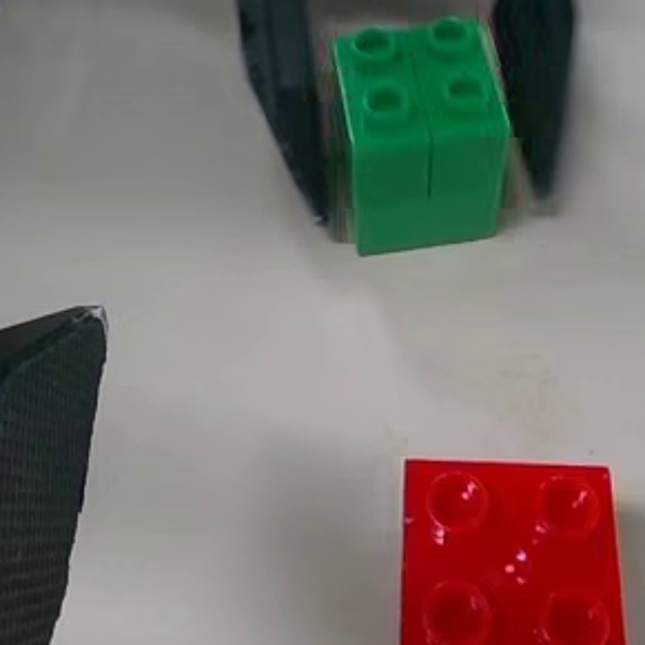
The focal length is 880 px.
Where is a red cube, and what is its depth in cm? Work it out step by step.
Location: (513, 575)
Opposite edges: (402, 582), (621, 588)
Apparent span = √((621 − 402)² + (588 − 582)²) = 219 px
Real span ≈ 2.9 cm
Depth = focal length × real span / apparent span = 880 × 2.9 / 219 = 11.7 cm
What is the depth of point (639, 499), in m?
0.156
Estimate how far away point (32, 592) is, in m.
0.076
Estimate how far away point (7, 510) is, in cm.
7.1
